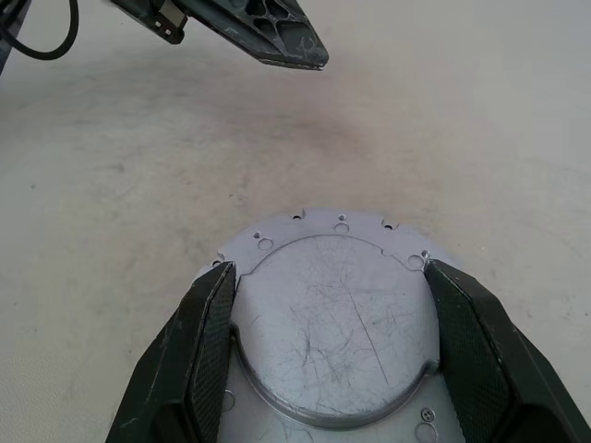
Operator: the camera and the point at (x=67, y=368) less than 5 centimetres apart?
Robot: No
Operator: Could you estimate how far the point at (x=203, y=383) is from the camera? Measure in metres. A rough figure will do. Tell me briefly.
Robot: The estimated depth of the point at (x=203, y=383) from the camera is 0.07 metres.
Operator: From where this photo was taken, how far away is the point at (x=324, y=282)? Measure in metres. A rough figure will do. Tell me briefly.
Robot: Measured from the camera, the point at (x=324, y=282) is 0.10 metres away.
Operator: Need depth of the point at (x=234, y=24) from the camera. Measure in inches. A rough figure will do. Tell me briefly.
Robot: From the viewpoint of this photo, the point at (x=234, y=24) is 5 inches away.
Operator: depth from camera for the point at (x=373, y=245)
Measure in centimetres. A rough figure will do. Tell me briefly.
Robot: Relative to the camera, the point at (x=373, y=245) sits at a depth of 11 centimetres.
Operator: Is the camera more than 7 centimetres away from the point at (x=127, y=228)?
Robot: Yes
